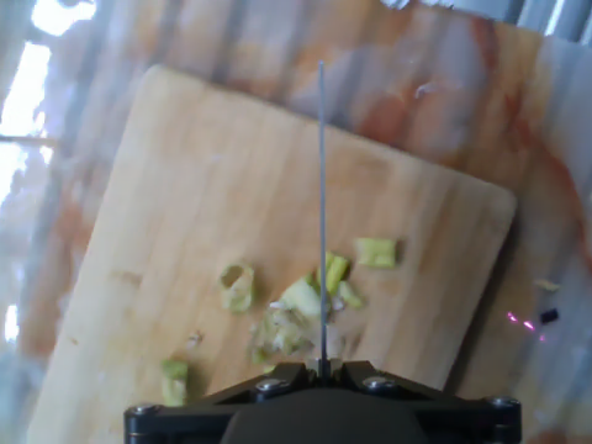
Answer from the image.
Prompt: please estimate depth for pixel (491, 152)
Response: Somewhere near 0.336 metres.

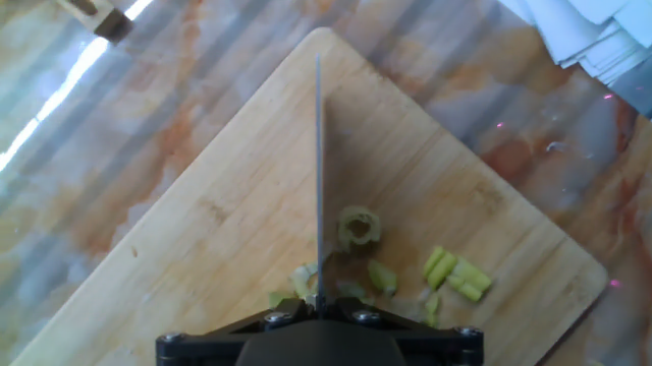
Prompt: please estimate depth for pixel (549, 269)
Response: Somewhere near 0.277 metres.

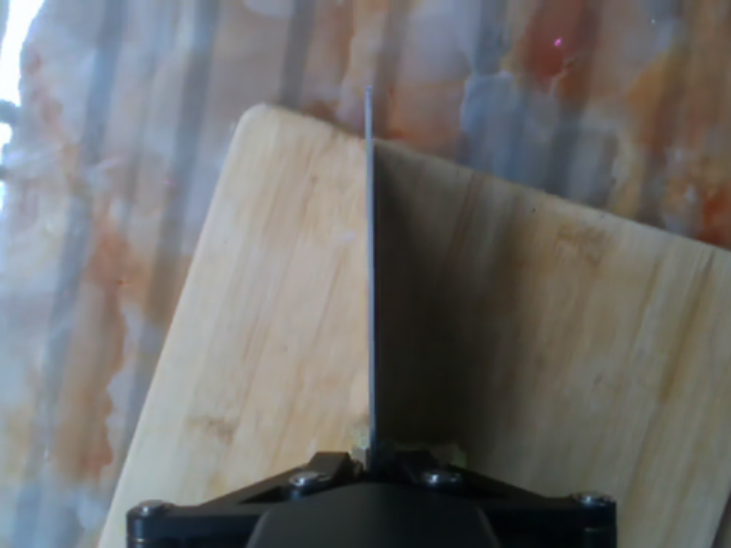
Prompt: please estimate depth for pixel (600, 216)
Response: Somewhere near 0.274 metres.

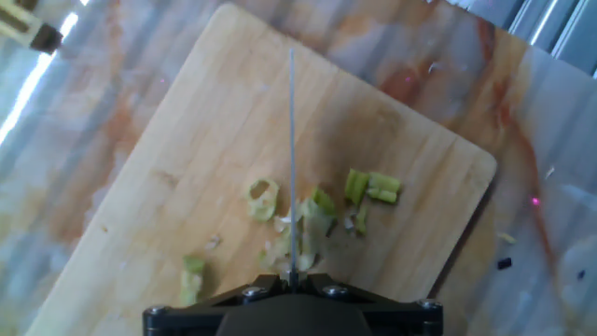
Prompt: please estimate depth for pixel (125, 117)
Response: Somewhere near 0.296 metres.

